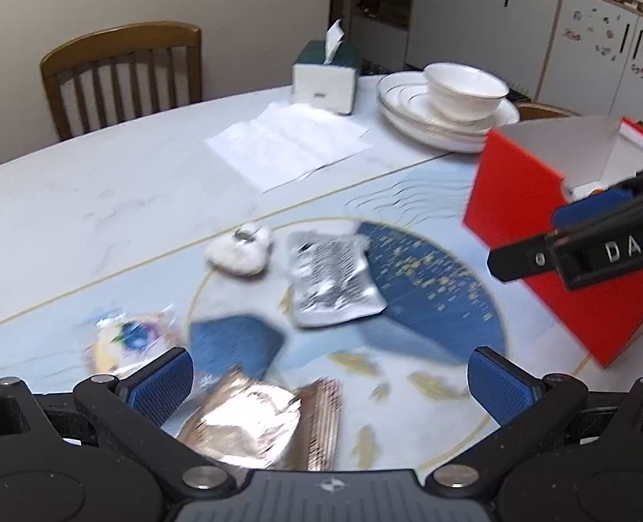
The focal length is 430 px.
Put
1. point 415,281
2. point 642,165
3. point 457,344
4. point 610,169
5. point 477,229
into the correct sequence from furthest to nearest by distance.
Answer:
1. point 610,169
2. point 642,165
3. point 477,229
4. point 415,281
5. point 457,344

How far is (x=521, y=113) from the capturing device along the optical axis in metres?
0.675

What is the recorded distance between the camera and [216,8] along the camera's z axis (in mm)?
1077

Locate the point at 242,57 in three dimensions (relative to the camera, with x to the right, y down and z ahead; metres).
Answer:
(-0.253, -0.640, 1.231)

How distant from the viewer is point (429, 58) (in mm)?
2454

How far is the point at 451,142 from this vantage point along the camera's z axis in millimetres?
495

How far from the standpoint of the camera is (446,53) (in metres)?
2.310

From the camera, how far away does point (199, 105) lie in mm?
596

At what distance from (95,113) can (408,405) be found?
1.174 m

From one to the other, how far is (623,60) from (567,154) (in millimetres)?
1669

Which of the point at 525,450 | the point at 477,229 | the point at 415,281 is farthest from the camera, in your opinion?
the point at 477,229

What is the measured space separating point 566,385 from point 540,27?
2291 mm

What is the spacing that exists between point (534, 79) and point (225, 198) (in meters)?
2.088

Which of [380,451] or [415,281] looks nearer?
[380,451]

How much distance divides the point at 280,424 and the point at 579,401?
0.170 metres

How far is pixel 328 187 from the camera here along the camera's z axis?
0.456 metres

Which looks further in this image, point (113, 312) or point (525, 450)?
point (113, 312)

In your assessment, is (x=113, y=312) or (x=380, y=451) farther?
(x=113, y=312)

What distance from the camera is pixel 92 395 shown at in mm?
83

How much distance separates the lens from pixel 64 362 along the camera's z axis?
0.275m

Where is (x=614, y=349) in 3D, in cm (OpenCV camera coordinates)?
(23.3, 7.3, 27.9)

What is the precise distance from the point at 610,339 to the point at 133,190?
1.590 feet

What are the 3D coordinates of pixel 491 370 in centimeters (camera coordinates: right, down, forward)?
(5.1, 3.3, 11.9)
